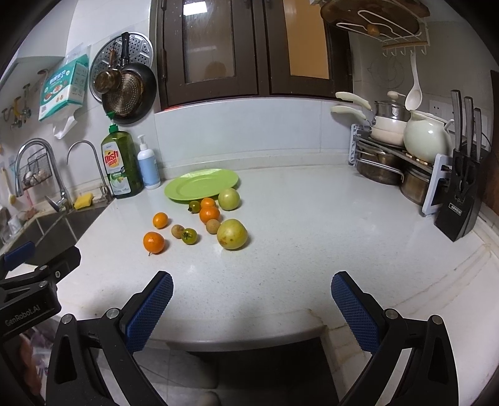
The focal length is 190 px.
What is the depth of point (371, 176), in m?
0.55
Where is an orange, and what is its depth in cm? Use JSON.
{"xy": [153, 242], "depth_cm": 30.4}
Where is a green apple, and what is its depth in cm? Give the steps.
Location: (228, 199)
Edge pixels: (226, 188), (231, 210)
Apparent size = √((231 - 226)² + (210 - 188)²) = 23 px
True size ≈ 5.0 cm
Depth = focal length · true size / apparent size = 190 · 5.0 / 23 = 41.3 cm
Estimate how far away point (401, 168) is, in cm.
47.4
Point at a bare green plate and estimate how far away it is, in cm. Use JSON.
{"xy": [201, 184], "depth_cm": 56.6}
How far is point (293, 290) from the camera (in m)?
0.24
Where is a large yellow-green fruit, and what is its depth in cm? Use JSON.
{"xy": [231, 234], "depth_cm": 30.1}
